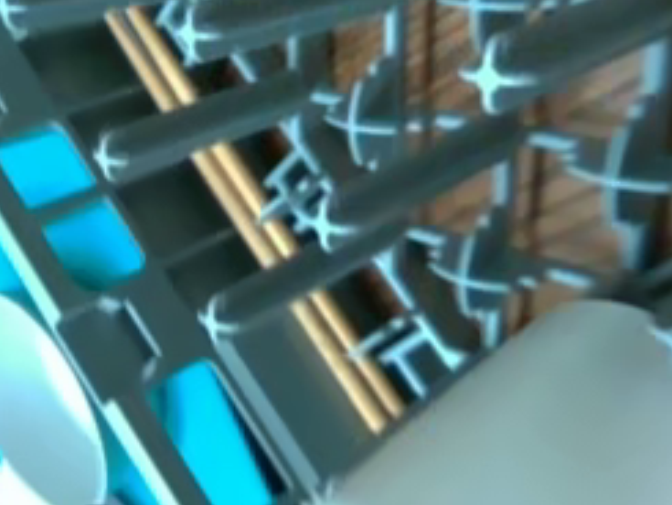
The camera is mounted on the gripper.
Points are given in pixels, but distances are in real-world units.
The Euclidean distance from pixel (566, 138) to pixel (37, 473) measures 33.3 centimeters.
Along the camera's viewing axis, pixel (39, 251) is 25.0 centimeters out.
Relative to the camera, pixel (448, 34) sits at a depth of 25.8 centimeters.
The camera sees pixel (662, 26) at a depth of 21.0 centimeters.
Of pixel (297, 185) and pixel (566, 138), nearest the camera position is pixel (566, 138).
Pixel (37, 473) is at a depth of 45.3 centimeters.
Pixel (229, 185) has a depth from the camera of 29.6 centimeters.
